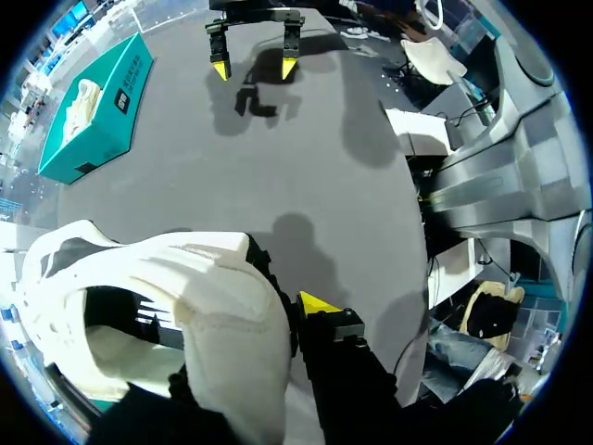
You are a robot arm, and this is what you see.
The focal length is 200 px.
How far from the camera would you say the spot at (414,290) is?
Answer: roughly 344 mm
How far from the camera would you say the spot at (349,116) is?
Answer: roughly 369 mm
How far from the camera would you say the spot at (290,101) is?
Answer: roughly 360 mm
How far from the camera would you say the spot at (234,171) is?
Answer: roughly 334 mm
